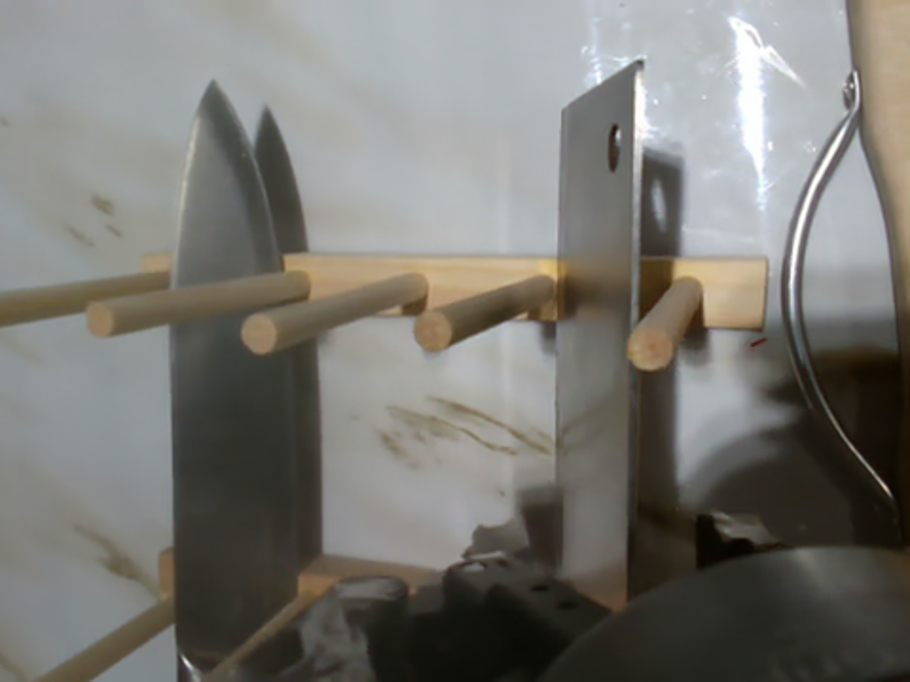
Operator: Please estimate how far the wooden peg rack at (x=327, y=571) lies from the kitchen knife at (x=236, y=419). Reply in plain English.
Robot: Measured point to point, the wooden peg rack at (x=327, y=571) and the kitchen knife at (x=236, y=419) are 6.7 cm apart.
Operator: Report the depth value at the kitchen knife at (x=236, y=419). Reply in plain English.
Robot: As far as I can tell, the kitchen knife at (x=236, y=419) is 28.4 cm from the camera.
